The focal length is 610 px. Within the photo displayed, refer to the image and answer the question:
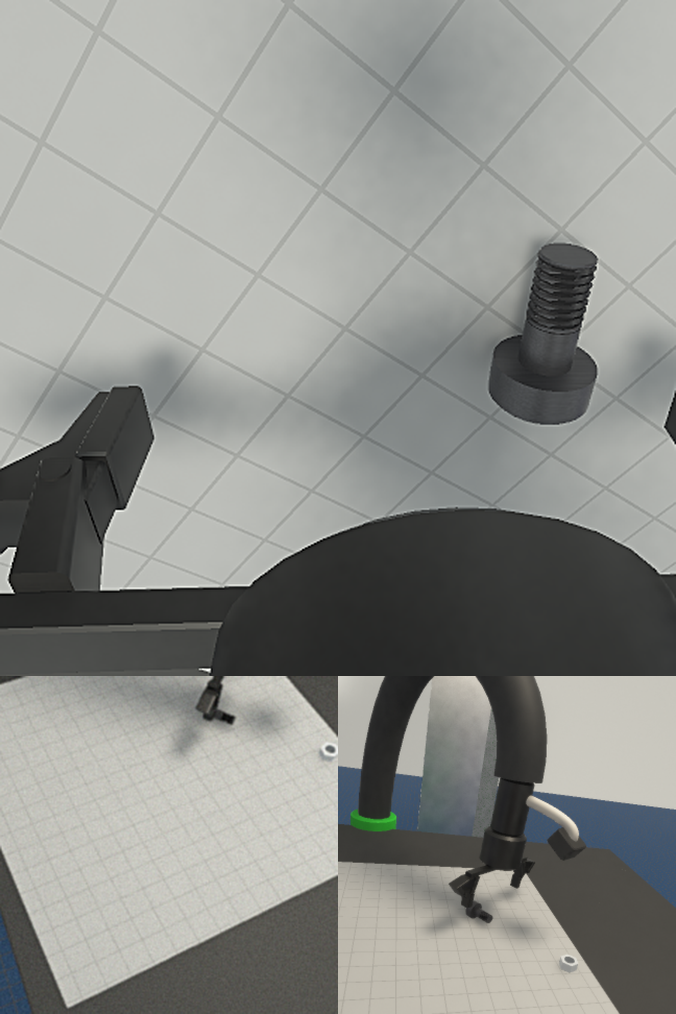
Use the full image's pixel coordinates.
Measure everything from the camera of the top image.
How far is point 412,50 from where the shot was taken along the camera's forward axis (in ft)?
0.36

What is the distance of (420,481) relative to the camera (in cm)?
16.8

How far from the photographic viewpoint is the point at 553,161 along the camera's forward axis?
12.2 centimetres

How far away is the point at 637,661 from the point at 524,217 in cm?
9.5

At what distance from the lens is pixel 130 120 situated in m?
0.12

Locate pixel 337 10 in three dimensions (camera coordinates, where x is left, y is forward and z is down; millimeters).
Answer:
(0, 107, -57)

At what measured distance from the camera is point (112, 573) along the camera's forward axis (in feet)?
0.60

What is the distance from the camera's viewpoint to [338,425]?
15.6 cm

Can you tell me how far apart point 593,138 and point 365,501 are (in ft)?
0.36

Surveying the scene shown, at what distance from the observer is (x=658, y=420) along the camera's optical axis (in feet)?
0.53

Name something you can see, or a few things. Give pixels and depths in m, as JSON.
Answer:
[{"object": "bolt", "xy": [549, 343], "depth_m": 0.125}]

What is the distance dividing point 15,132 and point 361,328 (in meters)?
0.08

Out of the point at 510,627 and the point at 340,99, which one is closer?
the point at 510,627

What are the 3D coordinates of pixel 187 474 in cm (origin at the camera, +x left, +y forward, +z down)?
(3.9, 16.3, 3.6)

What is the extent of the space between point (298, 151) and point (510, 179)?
1.71 inches

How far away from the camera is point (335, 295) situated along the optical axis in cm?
13.7
